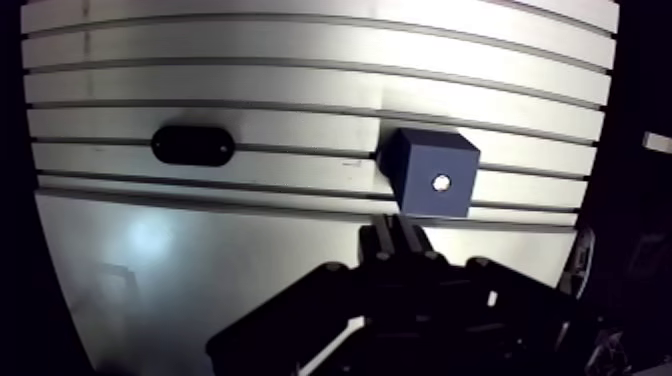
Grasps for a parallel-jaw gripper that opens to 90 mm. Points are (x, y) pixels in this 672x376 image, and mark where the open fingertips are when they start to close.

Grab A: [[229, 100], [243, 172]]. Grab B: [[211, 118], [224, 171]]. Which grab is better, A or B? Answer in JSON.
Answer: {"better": "B", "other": "slips"}

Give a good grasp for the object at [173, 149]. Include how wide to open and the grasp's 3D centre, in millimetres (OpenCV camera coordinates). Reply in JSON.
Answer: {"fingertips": [[191, 118], [194, 174]], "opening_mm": 70, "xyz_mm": [-152, -54, 435]}

